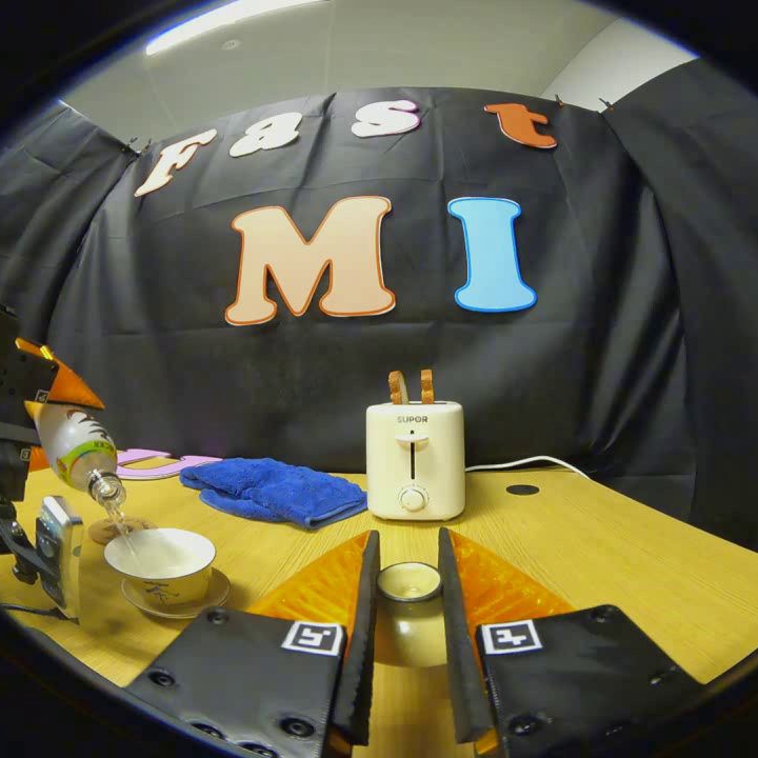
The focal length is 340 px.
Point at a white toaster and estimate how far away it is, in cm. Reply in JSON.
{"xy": [414, 433], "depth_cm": 42.2}
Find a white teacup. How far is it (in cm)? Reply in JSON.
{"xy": [165, 570], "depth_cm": 16.3}
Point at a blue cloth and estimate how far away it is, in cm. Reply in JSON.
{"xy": [255, 487], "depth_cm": 48.5}
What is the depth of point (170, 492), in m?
0.47
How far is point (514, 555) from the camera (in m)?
0.31
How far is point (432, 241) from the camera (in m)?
0.69
